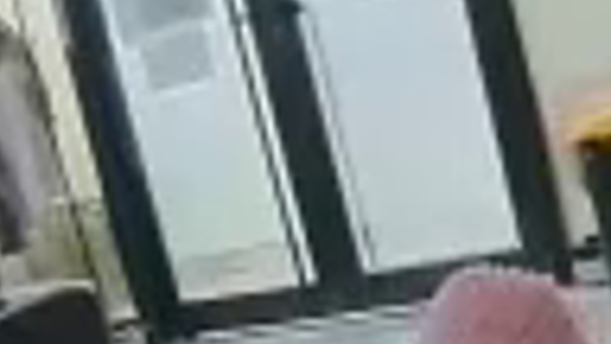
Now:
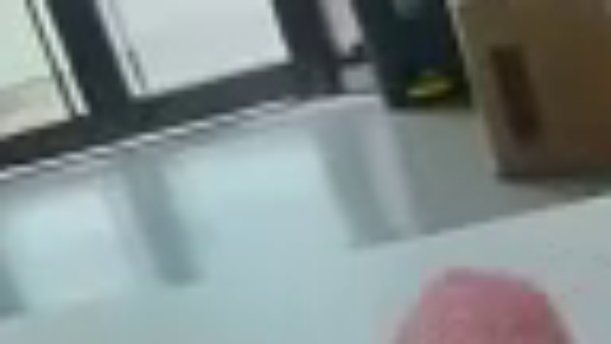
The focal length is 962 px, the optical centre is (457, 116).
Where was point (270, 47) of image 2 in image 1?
[503, 234]
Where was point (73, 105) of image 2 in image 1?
[303, 273]
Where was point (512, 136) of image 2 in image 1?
out of view
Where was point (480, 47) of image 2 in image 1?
out of view
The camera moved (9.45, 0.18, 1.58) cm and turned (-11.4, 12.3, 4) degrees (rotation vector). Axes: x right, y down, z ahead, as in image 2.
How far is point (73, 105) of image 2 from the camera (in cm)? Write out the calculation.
In image 1: (303, 273)
Lens distortion: too large to triangulate
Estimated depth ~ 321.4 cm
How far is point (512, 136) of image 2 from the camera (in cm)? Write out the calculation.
In image 1: out of view, so can't triangulate
Estimated depth ~ 224.8 cm
